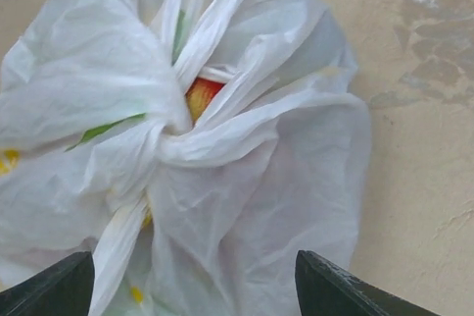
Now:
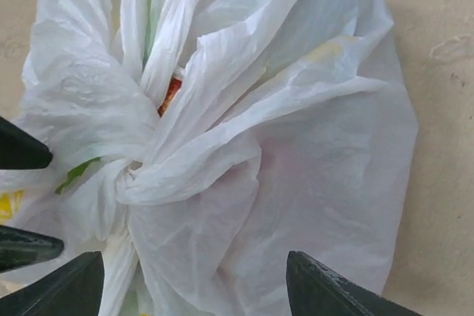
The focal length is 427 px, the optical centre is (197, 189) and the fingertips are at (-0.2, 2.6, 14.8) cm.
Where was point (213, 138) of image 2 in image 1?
[263, 113]
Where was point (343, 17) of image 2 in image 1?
[332, 53]
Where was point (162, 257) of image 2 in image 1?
[187, 219]
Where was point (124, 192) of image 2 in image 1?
[174, 149]
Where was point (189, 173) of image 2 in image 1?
[238, 139]
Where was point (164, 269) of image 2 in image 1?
[184, 230]
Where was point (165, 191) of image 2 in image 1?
[215, 153]
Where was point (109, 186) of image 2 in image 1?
[153, 139]
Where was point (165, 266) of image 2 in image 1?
[187, 227]
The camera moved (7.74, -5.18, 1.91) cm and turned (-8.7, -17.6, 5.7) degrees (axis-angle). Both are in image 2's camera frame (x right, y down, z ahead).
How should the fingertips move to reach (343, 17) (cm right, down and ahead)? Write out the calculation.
In image 1: (332, 53)
Lens distortion: small
Corrected for the turn = (332, 53) rotated by (8.7, 17.6, -5.7) degrees = (492, -78)
Disparity in x = 492 - 343 = 149 px
Pixels from centre = 492 - 197 = 295 px
Depth = (focal length * move right - pixels from centre * move ahead) / disparity = (427 * 7.74 - 295 * 1.91) / 149 = (3304.98 - 563.45) / 149 = 2741.53 / 149 = 18.4 cm
Right of the camera = (x - centre x) * depth / focal length = (343 - 197) * 18.4 / 427 = 6.3 cm
Down from the camera = (y - centre y) * depth / focal length = (17 - 189) * 18.4 / 427 = -7.4 cm
From the fingertips = (right, down, depth) - fingertips = (6.3, -7.4, 18.4) - (-0.2, 2.6, 14.8) = (6.5, -10.0, 3.6) cm
If I closed now, would that point be between the fingertips? no
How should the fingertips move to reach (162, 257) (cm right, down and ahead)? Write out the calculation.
In image 1: (187, 219)
Lens distortion: small
Corrected for the turn = (187, 219) rotated by (8.7, 17.6, -5.7) degrees = (322, 148)
Disparity in x = 322 - 162 = 160 px
Pixels from centre = 322 - 197 = 125 px
Depth = (focal length * move right - pixels from centre * move ahead) / disparity = (427 * 7.74 - 125 * 1.91) / 160 = (3304.98 - 238.75) / 160 = 3066.23 / 160 = 19.2 cm
Right of the camera = (x - centre x) * depth / focal length = (162 - 197) * 19.2 / 427 = -1.6 cm
Down from the camera = (y - centre y) * depth / focal length = (257 - 189) * 19.2 / 427 = 3.1 cm
From the fingertips = (right, down, depth) - fingertips = (-1.6, 3.1, 19.2) - (-0.2, 2.6, 14.8) = (-1.4, 0.5, 4.4) cm
If I closed now, would that point be between the fingertips? no
